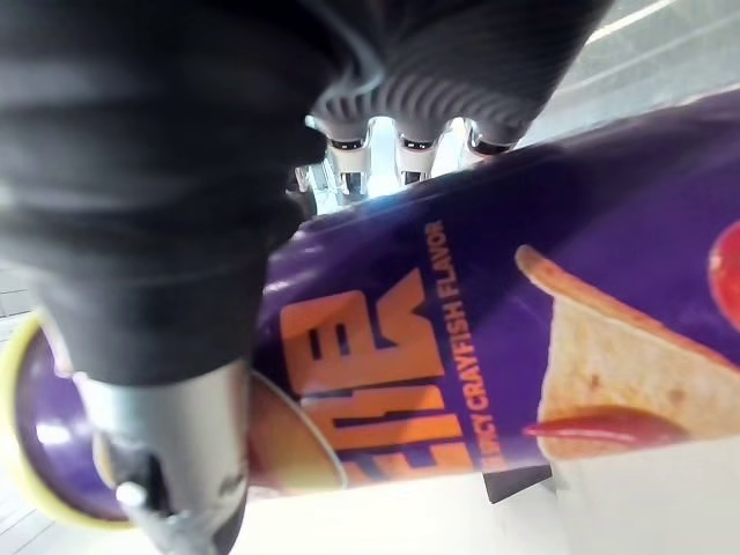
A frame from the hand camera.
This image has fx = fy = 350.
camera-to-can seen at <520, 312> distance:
78 millimetres
